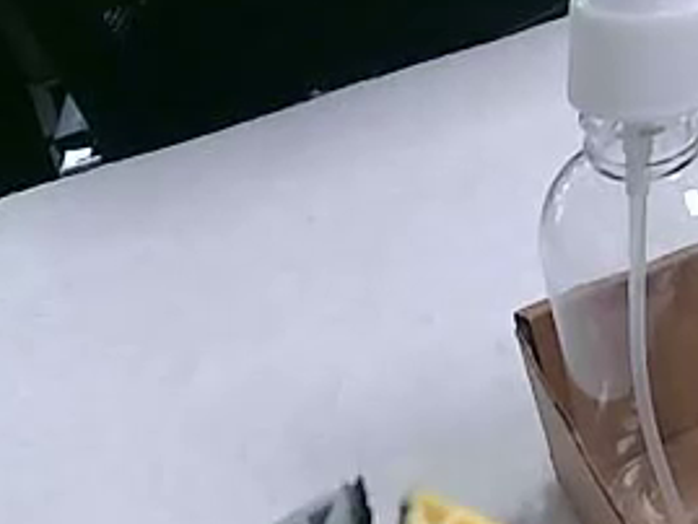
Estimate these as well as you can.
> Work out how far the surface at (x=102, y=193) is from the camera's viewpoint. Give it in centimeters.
45.3 cm
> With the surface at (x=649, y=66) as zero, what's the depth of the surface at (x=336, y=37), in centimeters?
45.8 cm
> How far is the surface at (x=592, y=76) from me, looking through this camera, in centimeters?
18.7 cm
